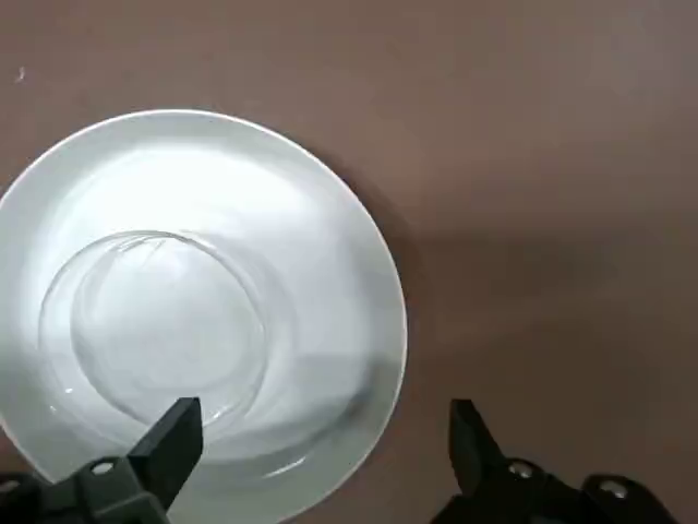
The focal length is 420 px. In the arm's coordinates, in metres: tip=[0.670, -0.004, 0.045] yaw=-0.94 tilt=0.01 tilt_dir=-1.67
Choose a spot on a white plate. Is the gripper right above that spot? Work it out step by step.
White plate: pixel (207, 188)
Where the gripper would land: (333, 366)
Error right in the picture ≈ -0.052 m
Error up in the picture ≈ 0.081 m
Picture right, in the arm's axes = (cos(yaw), sin(yaw)) = (cos(-0.94), sin(-0.94)) = (0.590, -0.808)
Picture up, in the arm's axes = (-sin(yaw), cos(yaw)) = (0.808, 0.590)
Move = error right * picture right + error up * picture up = -0.052 * (0.590, -0.808) + 0.081 * (0.808, 0.590) = (0.035, 0.090) m
Target = tip + move = (0.670, -0.004) + (0.035, 0.090) = (0.705, 0.086) m
Length of the move = sqrt(0.035^2 + 0.090^2) = 0.097 m
Lined up (within 0.02 m)? 0.097 >= 0.02, so no
